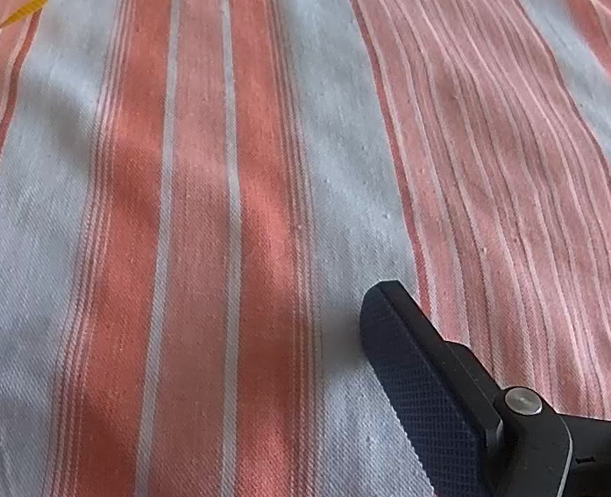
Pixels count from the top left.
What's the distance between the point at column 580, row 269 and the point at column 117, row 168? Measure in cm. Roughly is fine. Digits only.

13

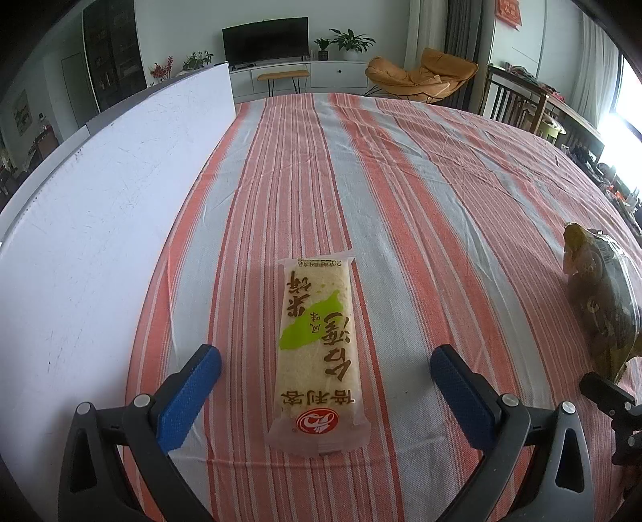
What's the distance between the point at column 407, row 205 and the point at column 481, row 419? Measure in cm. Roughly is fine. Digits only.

15

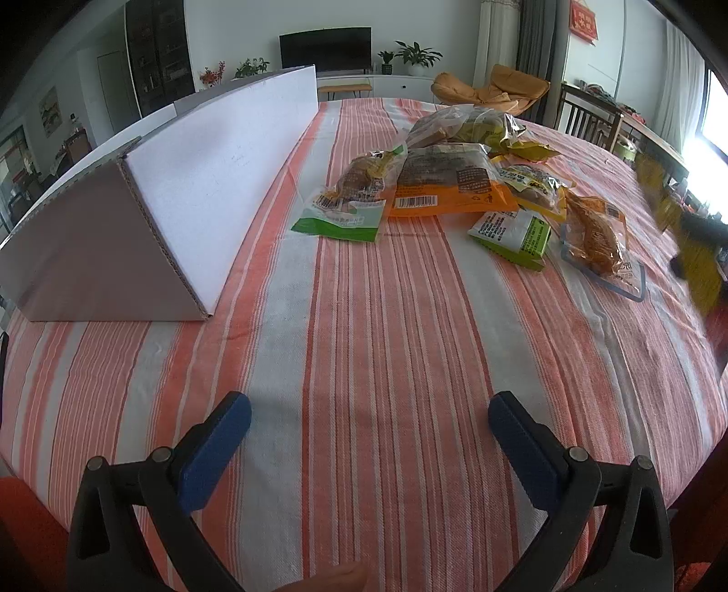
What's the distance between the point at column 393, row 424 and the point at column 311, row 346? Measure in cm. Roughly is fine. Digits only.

5

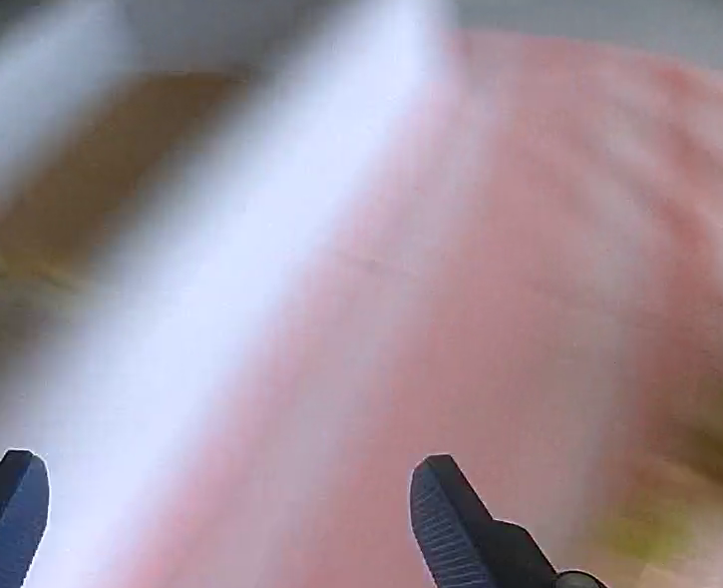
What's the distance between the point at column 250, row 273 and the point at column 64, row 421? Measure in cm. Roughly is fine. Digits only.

11

